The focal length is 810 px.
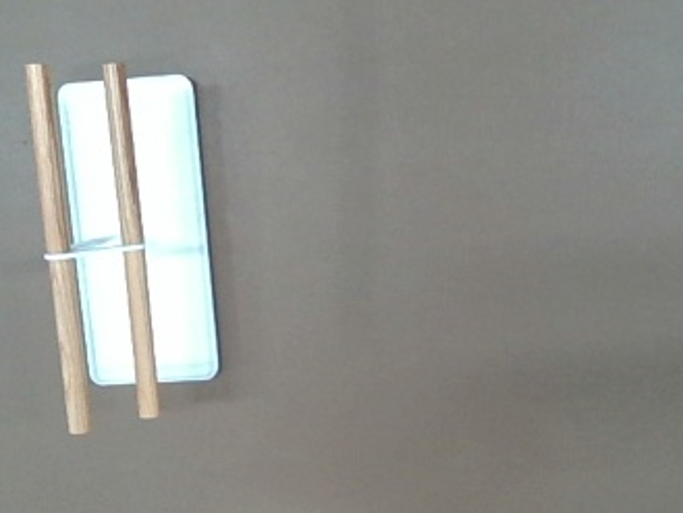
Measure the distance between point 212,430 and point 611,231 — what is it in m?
0.36

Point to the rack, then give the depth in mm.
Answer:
[175, 246], 643 mm

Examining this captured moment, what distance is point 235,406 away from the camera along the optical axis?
2.162 feet

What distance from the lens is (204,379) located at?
65.4cm

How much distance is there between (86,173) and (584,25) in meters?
0.40

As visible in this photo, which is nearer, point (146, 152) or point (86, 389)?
point (86, 389)

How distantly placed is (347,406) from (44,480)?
0.27m

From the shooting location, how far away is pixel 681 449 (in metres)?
0.65

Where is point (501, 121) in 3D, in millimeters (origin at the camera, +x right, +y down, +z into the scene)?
(123, -103, 629)

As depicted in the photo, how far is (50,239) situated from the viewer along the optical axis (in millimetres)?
517

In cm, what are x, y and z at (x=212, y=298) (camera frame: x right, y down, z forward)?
(-10.4, 3.4, 64.7)

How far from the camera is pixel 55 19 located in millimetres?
635

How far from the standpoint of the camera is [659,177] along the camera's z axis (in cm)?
62.8

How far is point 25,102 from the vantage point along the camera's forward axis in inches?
25.30

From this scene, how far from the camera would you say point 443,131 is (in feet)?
2.07

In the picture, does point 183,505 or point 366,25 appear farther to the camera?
point 183,505

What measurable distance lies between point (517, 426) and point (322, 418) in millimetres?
160

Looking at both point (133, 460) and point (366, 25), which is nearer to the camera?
point (366, 25)
